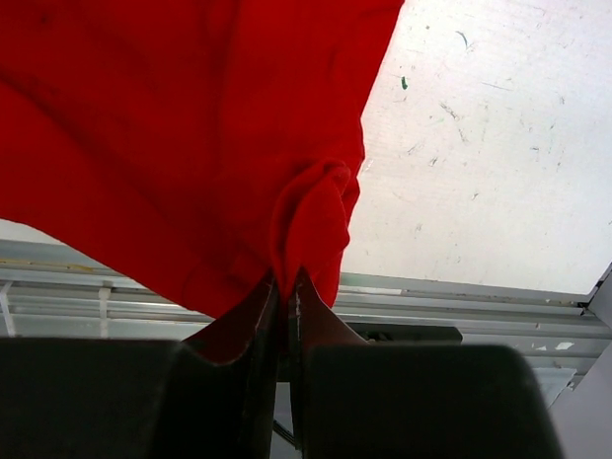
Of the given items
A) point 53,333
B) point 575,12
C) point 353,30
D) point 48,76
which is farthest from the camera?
point 53,333

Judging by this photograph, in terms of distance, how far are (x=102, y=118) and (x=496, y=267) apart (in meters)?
0.331

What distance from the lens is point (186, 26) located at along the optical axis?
0.634ft

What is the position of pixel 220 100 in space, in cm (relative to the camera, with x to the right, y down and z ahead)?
(-4.6, -6.9, 20.7)

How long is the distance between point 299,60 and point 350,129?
2.07 inches

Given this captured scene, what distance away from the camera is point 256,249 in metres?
0.215

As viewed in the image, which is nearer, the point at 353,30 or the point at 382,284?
the point at 353,30

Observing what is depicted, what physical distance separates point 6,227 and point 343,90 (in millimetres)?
237

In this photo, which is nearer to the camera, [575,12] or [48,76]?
[48,76]

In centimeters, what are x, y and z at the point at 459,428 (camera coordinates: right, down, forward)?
(1.2, 1.6, 3.0)

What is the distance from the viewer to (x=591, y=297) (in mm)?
423

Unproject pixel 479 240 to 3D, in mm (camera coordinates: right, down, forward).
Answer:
(149, 9, 331)

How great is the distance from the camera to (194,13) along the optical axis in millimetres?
192

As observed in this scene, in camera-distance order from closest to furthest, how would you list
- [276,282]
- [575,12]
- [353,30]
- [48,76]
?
[276,282], [48,76], [353,30], [575,12]

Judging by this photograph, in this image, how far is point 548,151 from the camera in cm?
29.9

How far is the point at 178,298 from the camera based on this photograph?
0.237 metres

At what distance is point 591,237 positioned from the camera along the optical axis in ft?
1.158

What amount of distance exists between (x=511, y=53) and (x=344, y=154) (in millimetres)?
135

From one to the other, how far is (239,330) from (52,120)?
7.16 inches

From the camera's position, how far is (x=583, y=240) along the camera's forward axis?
1.159 feet

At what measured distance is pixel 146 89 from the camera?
0.203 metres

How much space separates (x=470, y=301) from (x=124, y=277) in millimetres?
308
